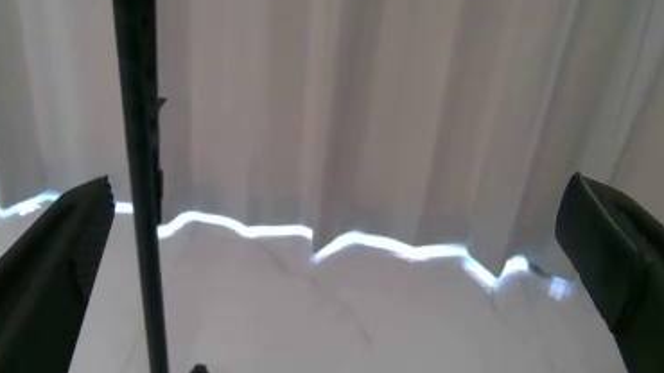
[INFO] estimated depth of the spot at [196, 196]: 144.7 cm
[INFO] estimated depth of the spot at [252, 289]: 126.3 cm
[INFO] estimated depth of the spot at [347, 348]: 113.8 cm
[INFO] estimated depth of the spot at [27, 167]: 142.0 cm
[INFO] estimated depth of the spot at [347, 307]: 124.4 cm
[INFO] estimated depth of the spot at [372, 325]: 120.2 cm
